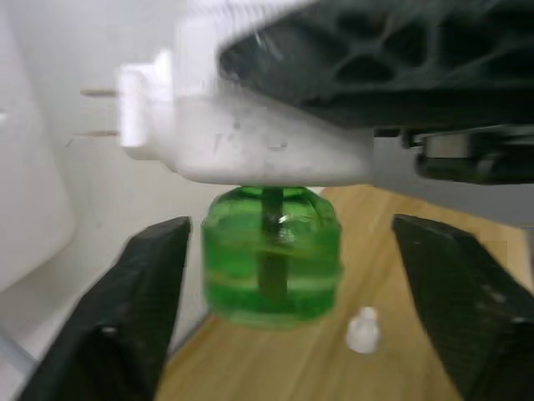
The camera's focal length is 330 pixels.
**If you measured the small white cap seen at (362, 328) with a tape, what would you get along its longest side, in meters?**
0.043 meters

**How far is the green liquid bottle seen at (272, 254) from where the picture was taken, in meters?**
0.082 meters

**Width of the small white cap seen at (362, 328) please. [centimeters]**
3.0 centimeters

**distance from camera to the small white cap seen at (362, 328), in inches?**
12.3 inches

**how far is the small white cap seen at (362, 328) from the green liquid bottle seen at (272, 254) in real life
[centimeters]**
27.0 centimeters

